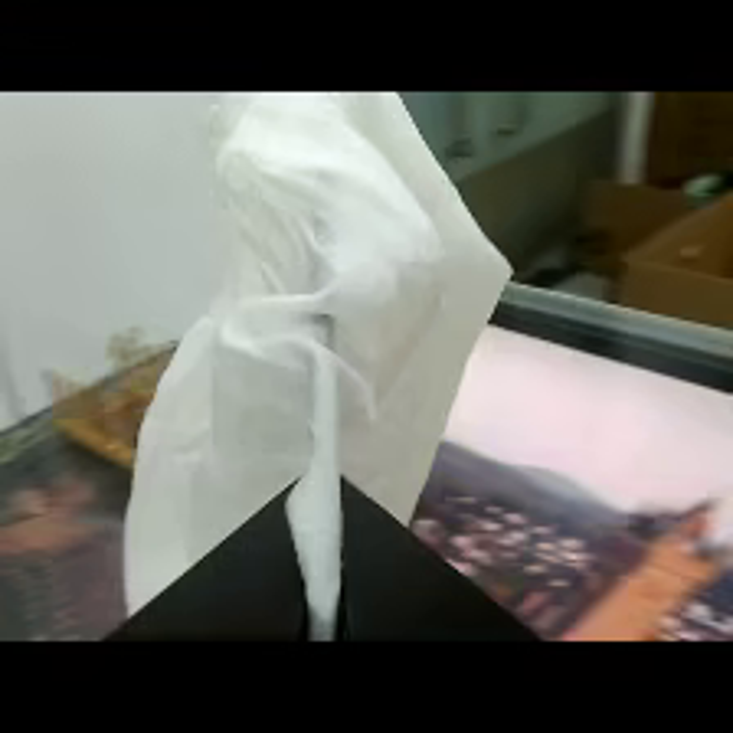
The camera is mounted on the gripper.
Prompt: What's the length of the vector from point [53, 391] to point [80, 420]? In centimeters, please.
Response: They're about 5.5 centimeters apart.

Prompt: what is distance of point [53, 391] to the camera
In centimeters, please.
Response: Its depth is about 107.2 centimeters.

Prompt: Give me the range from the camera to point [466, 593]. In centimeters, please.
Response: It's about 11.4 centimeters away.

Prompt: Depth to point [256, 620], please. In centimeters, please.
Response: I'd say 10.2 centimeters.

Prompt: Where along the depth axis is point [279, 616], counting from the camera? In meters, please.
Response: Point [279, 616] sits about 0.105 meters away.

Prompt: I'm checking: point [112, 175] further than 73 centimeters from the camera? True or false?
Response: true

